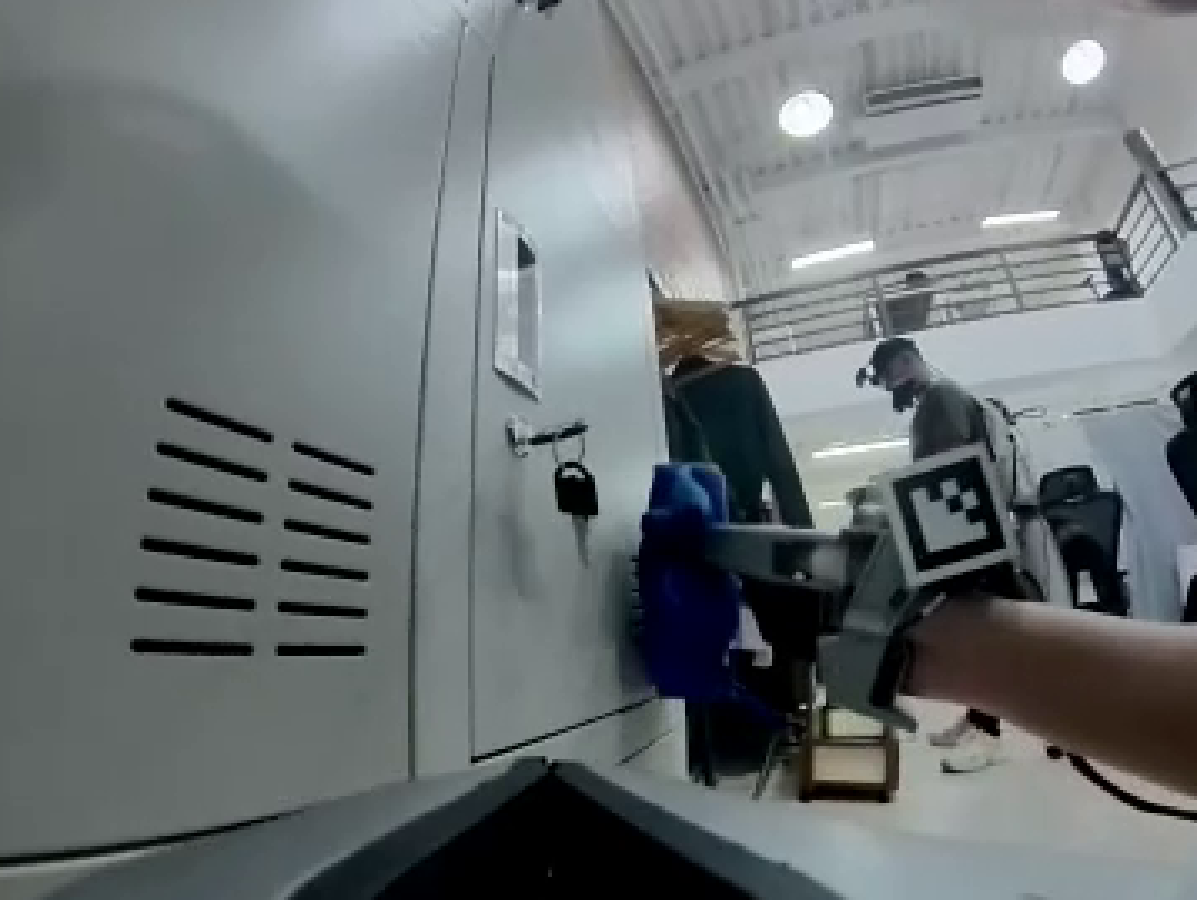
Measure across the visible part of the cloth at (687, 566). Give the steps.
True size ≈ 15.4 cm
Edges: (687, 466), (687, 697)
Apparent size = 697 − 466 = 231 px
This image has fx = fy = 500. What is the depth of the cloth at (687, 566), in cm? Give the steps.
Depth = focal length × true size ÷ apparent size = 500 × 15.4 ÷ 231 = 33.3 cm
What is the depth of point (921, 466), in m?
0.237
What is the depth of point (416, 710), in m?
0.158
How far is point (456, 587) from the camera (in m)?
0.184
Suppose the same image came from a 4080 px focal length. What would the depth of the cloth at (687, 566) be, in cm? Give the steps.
Depth = focal length × true size ÷ apparent size = 4080 × 15.4 ÷ 231 = 272.0 cm
